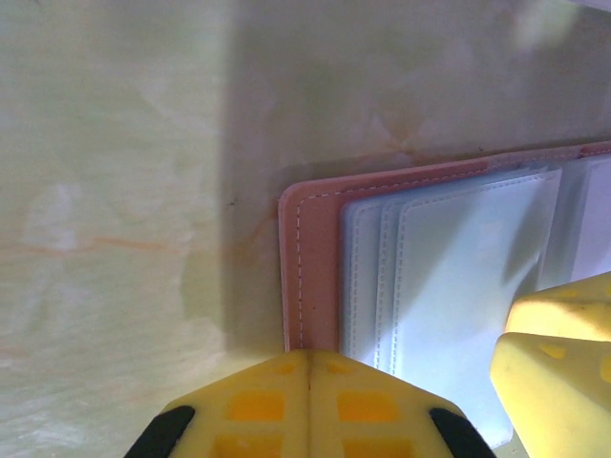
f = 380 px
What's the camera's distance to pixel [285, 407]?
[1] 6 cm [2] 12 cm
1
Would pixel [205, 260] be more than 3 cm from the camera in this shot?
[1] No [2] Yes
2
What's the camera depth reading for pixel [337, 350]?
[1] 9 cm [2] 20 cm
1
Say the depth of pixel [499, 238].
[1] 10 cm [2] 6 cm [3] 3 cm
1
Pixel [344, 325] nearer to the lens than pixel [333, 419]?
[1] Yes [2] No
2
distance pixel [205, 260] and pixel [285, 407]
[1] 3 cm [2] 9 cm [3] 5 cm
1
